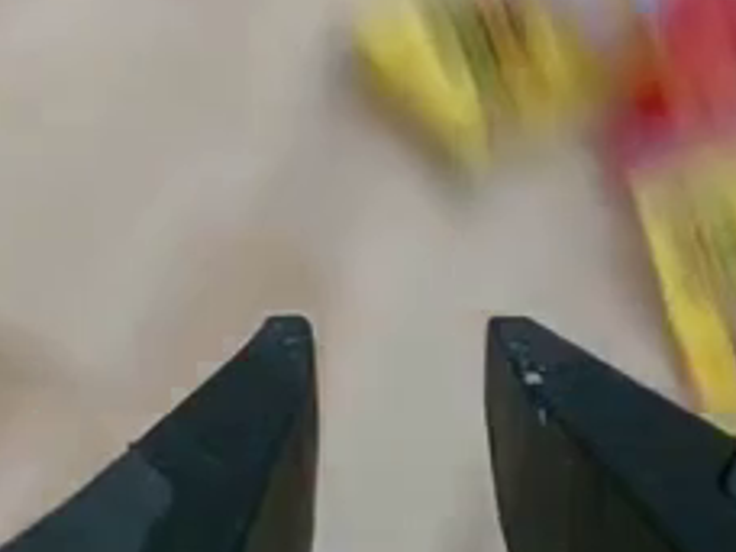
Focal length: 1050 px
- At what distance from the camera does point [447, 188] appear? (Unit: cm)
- Roughly 28.5 centimetres.
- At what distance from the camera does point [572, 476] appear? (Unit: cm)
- Roughly 8.2 centimetres.
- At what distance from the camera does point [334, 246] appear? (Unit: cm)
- Roughly 27.2 centimetres.
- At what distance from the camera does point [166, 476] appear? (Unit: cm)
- Roughly 7.1 centimetres.
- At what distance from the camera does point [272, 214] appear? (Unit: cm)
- Roughly 27.5 centimetres.
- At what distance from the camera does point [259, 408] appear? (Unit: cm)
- Roughly 8.3 centimetres.
